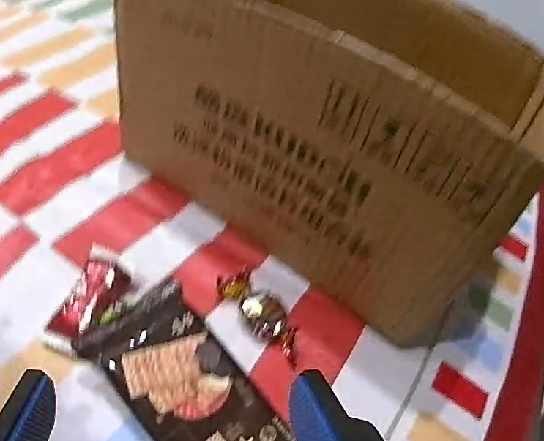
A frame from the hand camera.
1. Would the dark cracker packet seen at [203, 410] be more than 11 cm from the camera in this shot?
yep
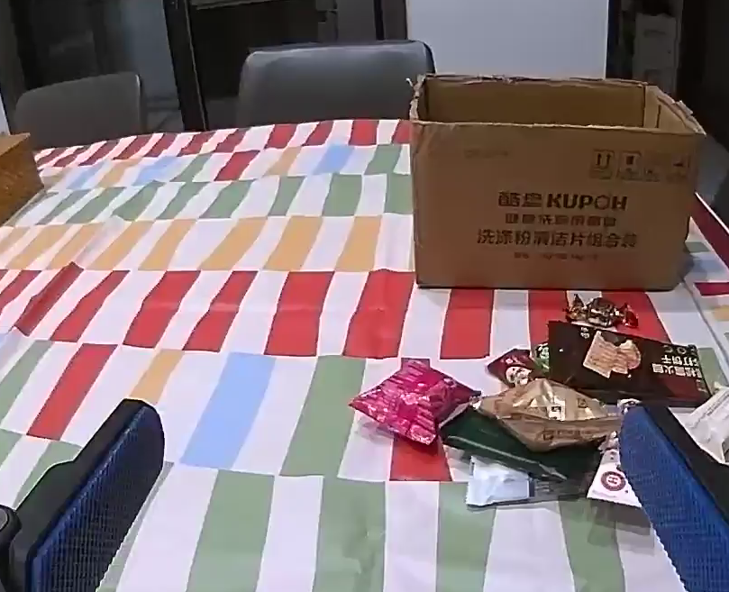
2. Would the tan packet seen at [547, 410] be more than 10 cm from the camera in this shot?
yep
